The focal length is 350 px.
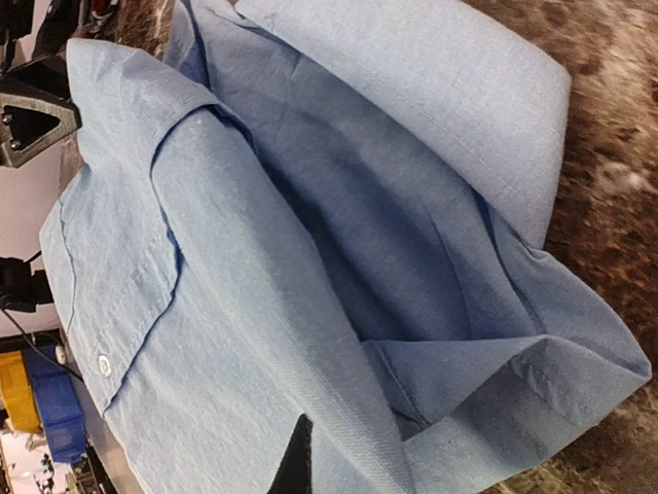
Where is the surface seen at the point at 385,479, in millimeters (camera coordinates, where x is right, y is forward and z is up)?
(16, 73, -57)

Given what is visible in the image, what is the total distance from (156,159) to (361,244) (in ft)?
0.248

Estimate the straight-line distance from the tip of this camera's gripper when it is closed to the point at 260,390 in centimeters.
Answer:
3.6

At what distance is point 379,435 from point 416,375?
2.7 cm

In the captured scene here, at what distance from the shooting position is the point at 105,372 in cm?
17.2

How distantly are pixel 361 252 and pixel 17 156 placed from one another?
0.812 ft

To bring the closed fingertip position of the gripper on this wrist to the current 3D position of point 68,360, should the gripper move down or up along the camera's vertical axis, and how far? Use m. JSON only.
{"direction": "down", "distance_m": 0.219}

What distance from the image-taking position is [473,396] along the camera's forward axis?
9.0 cm

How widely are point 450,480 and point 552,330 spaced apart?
59 millimetres

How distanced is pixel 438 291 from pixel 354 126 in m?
0.062

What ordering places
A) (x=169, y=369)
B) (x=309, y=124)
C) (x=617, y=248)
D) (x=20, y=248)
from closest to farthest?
(x=617, y=248), (x=309, y=124), (x=169, y=369), (x=20, y=248)

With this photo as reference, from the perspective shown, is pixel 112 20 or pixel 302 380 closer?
pixel 302 380

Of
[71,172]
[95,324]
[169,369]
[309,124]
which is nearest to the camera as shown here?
[309,124]

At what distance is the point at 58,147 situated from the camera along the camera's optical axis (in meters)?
0.588

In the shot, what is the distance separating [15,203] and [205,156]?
2.565ft

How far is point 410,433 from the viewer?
95 millimetres

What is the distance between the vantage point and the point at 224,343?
0.132m

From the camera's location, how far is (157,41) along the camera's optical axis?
240 millimetres

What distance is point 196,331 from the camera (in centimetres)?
14.1

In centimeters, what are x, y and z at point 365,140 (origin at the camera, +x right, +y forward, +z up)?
(1.5, 11.5, 3.6)

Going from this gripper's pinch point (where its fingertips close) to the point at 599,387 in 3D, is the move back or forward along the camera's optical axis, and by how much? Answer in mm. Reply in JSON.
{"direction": "back", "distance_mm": 27}

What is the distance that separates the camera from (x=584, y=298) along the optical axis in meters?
0.073

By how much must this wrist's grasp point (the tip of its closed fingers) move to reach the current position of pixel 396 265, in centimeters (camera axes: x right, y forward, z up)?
(2.4, 1.5, 4.7)

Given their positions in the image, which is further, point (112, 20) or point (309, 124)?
point (112, 20)

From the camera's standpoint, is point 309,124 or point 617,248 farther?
point 309,124

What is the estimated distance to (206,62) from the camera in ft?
0.539

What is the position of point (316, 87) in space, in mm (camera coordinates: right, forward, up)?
(-1, 126, 61)
